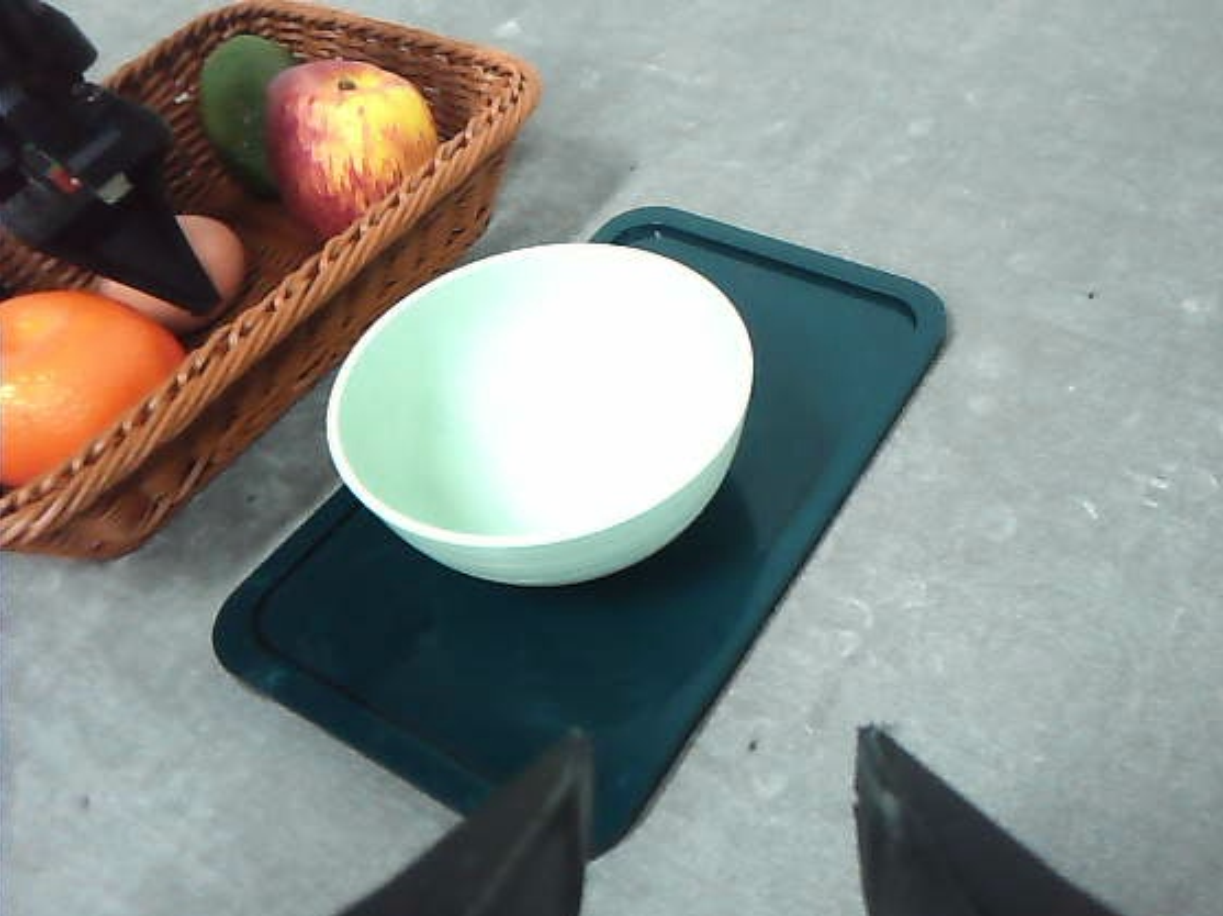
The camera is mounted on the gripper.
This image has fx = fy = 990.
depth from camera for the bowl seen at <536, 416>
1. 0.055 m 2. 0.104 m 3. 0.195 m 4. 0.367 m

4

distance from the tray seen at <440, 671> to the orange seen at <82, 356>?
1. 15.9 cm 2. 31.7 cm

1

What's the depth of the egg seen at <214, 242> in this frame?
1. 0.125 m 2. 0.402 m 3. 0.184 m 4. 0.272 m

2

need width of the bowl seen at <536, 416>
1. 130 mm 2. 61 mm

1

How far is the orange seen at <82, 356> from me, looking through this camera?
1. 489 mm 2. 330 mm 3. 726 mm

2

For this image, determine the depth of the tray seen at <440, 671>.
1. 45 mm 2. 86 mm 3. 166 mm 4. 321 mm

4

